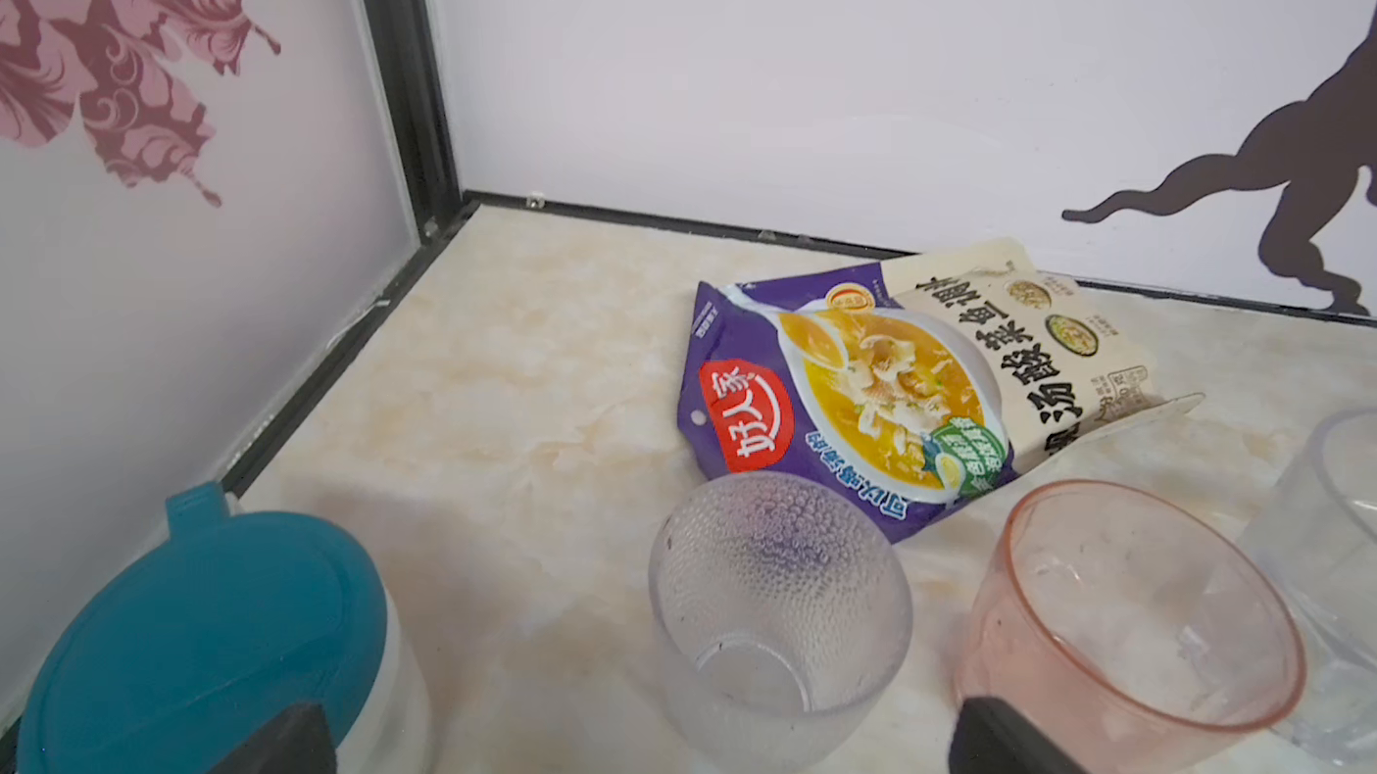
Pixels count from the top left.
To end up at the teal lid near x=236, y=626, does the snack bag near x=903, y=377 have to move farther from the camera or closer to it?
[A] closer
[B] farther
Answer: [A]
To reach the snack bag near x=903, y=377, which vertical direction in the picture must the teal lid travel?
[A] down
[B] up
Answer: [B]
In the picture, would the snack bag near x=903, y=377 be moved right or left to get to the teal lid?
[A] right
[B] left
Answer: [B]
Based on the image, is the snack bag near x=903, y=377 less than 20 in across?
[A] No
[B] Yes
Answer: [B]
